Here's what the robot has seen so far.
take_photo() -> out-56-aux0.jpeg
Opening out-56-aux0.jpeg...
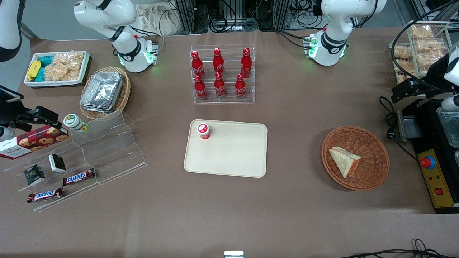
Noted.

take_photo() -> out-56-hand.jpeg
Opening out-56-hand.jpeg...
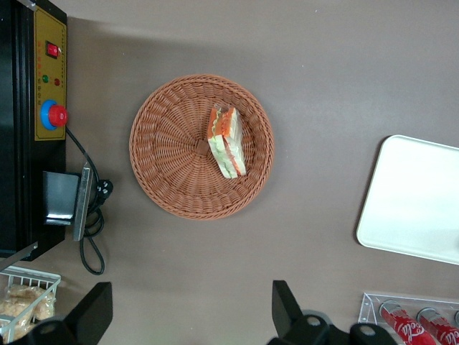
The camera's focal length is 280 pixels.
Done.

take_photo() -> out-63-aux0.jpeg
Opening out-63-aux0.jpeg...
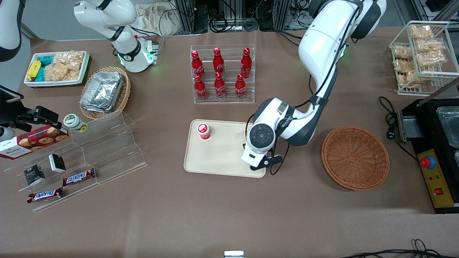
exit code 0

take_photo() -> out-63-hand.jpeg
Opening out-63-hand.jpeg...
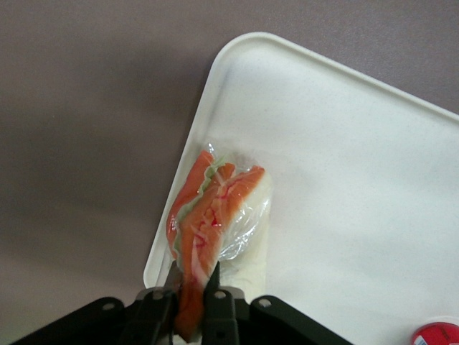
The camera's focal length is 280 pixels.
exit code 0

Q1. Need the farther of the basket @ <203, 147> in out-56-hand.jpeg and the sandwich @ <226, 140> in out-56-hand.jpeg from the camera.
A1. The basket

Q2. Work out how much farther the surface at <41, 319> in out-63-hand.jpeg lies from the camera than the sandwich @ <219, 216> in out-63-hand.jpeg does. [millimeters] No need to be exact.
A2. 172 millimetres

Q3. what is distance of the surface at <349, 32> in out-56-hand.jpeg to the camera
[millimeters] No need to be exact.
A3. 582 millimetres

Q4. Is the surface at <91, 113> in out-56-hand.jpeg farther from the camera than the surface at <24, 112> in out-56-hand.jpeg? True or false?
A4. True

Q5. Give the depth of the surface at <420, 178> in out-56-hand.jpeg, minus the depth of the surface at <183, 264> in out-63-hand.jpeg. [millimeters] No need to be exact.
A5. 489 millimetres

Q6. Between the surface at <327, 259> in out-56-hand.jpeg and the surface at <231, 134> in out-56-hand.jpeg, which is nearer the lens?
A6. The surface at <231, 134> in out-56-hand.jpeg

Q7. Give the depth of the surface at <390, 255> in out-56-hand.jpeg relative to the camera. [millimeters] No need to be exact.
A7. 657 millimetres

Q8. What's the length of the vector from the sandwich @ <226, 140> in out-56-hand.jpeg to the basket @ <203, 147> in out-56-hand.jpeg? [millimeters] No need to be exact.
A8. 121 millimetres

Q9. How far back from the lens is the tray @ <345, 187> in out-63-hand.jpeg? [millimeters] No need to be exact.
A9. 224 millimetres

